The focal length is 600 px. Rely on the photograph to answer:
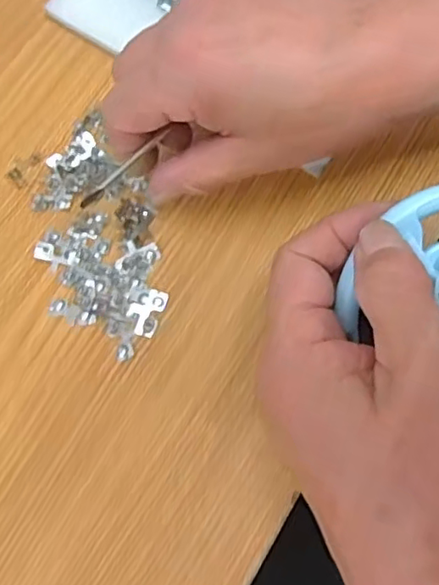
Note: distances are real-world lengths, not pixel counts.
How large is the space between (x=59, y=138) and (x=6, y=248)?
0.06 metres

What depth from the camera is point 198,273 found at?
0.29m

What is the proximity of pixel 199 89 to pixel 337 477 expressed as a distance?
0.14 m

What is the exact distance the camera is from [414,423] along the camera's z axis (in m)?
0.17

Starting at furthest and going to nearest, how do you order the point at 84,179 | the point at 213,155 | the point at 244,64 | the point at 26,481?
the point at 84,179 > the point at 26,481 > the point at 213,155 > the point at 244,64

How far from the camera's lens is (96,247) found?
298mm

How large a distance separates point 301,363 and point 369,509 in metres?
0.05

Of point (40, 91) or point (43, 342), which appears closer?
point (43, 342)

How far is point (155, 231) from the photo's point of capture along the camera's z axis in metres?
0.29

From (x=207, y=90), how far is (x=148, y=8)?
137mm

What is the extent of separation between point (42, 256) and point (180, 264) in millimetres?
66

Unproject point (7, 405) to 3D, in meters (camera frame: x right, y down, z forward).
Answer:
(-0.092, 0.048, 0.285)

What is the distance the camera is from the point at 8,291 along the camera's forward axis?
299 millimetres

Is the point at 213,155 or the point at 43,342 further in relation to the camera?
the point at 43,342

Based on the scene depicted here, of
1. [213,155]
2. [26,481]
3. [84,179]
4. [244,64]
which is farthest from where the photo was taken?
[84,179]

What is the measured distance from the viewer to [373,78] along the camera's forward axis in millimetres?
204

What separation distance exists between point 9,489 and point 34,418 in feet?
0.10

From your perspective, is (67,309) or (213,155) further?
(67,309)

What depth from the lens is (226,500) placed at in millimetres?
263

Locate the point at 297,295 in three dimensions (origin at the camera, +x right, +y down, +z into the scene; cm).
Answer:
(2.8, 0.0, 20.8)

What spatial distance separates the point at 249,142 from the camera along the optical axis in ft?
0.76

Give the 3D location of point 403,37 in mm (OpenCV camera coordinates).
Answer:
(67, -92, 202)

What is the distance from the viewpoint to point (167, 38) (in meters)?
0.22
